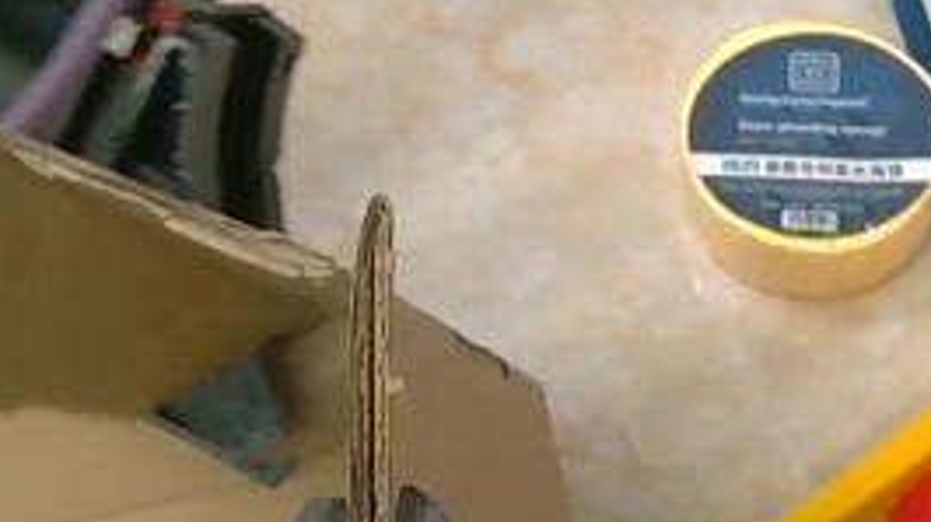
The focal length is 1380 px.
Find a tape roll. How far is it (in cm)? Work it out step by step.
Position in the image: (817, 134)
Endpoints: (817, 26), (817, 296)
Size in pixels = 296 − 26 = 270 px
Actual size ≈ 11.0 cm
Distance from the camera = focal length × actual size / size in pixels = 1380 × 11.0 / 270 = 56.2 cm
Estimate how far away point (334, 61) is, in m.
0.627
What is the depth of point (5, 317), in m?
0.264
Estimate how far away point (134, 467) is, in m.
0.417
